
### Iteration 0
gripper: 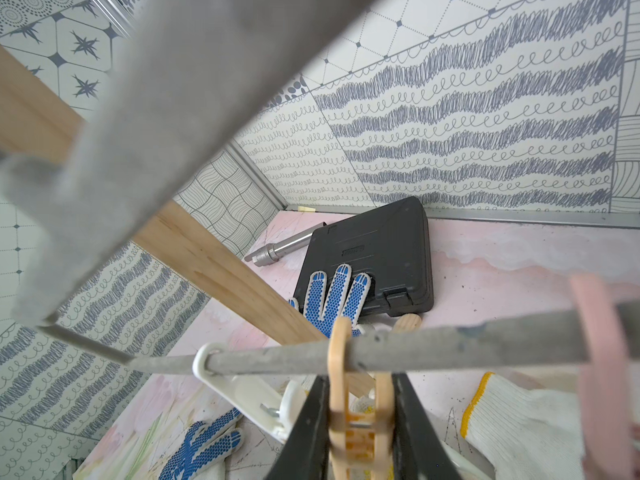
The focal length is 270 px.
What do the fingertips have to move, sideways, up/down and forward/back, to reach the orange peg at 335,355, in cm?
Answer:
left: 0.6, then up: 2.8, then back: 1.2

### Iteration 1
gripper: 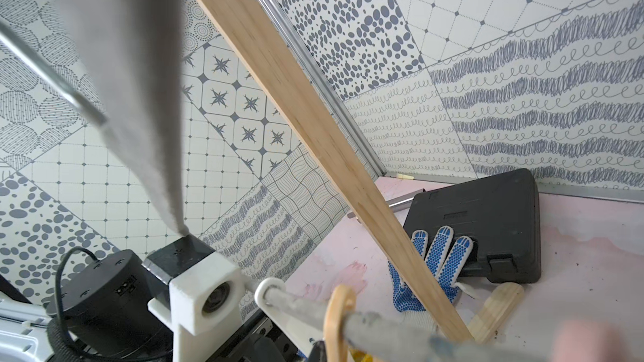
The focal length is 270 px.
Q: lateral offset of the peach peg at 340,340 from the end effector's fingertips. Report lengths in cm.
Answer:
left: 0.4

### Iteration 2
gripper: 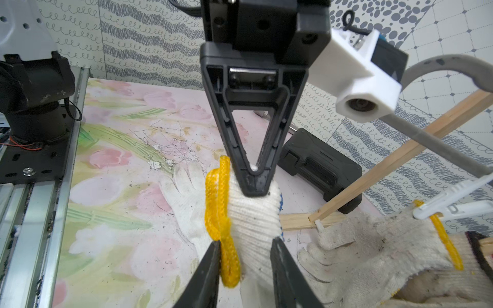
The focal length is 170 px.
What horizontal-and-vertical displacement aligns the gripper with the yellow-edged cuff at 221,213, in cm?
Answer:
left: 1.3, then up: 1.6

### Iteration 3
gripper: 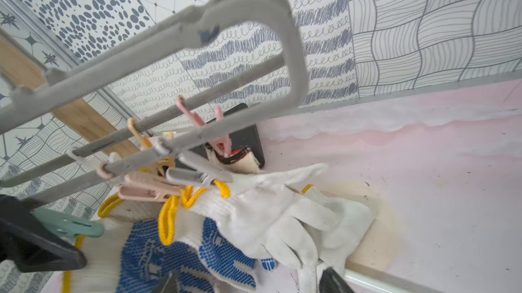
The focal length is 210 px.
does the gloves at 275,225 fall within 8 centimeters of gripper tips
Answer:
no
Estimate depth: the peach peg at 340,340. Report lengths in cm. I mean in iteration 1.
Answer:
7.3
